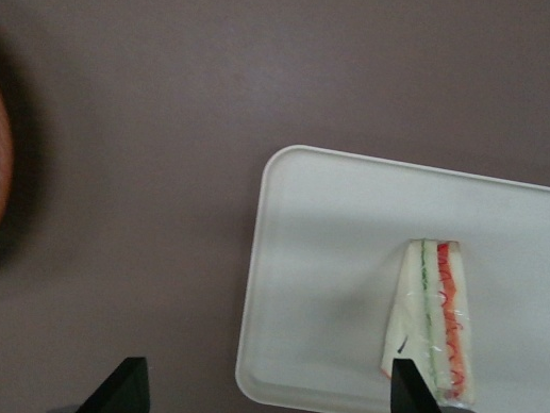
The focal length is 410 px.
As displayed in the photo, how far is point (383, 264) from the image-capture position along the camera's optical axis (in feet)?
1.290

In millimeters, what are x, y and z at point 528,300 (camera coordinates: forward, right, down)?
(384, 250, 93)

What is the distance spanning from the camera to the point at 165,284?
41.7cm

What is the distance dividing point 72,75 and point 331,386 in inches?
15.38

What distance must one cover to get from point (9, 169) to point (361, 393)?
15.25 inches

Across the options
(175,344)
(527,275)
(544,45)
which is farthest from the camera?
(175,344)

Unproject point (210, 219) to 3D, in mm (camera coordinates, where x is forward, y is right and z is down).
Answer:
(403, -62, 13)

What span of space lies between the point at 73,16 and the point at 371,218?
12.66 inches

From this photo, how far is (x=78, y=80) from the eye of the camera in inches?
15.45

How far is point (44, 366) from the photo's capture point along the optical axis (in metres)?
0.443

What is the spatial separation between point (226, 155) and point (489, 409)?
1.231 ft

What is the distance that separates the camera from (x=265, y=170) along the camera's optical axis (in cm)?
38.3

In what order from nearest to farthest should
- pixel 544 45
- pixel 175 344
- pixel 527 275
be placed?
1. pixel 544 45
2. pixel 527 275
3. pixel 175 344

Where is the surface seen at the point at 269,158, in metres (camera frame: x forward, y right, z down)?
(0.389, -0.004, -0.045)

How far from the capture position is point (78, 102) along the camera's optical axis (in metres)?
0.395

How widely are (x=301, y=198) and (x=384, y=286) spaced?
0.393 ft

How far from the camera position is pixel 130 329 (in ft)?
1.404

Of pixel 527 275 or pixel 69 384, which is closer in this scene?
pixel 527 275

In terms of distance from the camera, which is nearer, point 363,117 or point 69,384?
point 363,117

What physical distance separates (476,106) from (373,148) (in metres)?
0.098

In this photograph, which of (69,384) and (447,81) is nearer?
(447,81)

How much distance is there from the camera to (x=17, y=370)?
0.446 meters

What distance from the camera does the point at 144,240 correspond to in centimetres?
41.2
